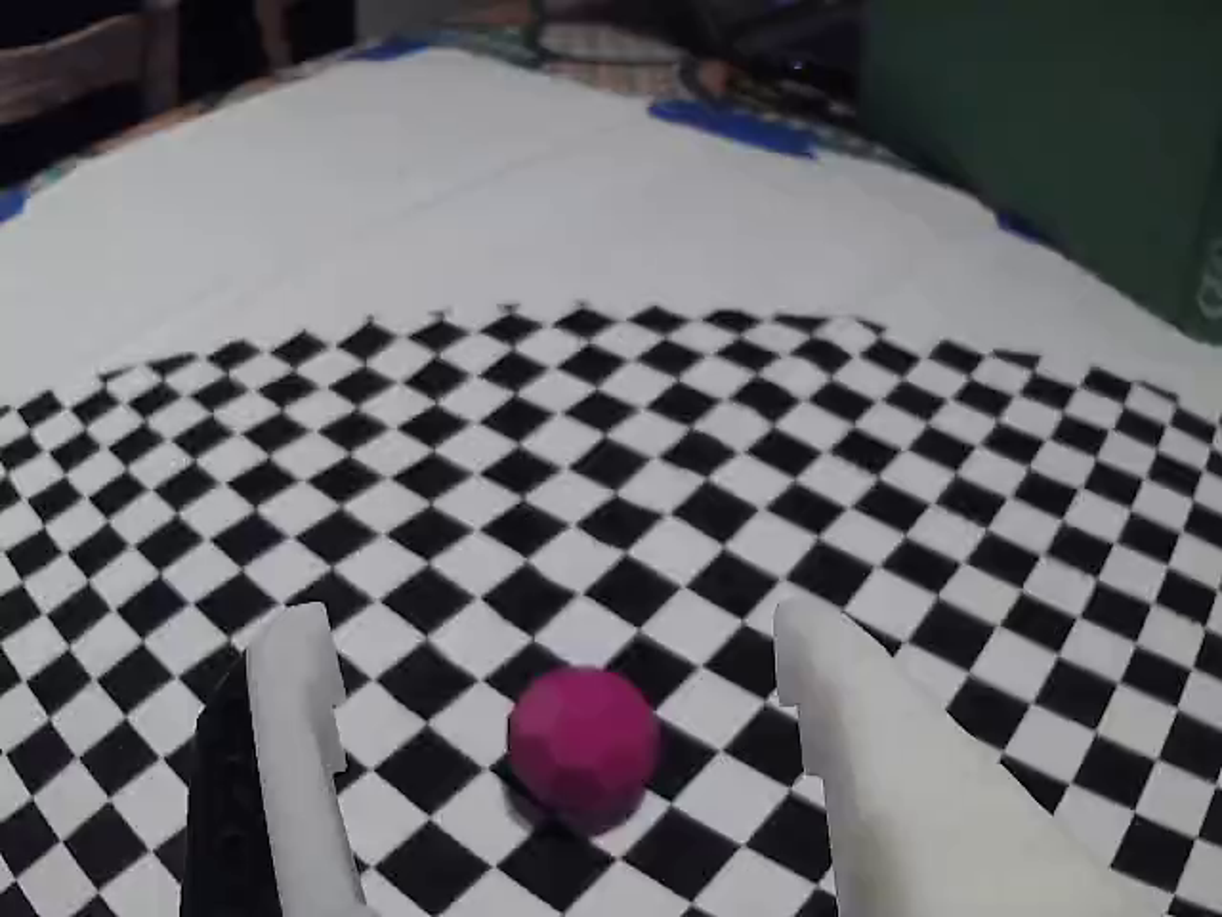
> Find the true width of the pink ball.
0.03 meters
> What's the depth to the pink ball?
0.21 meters
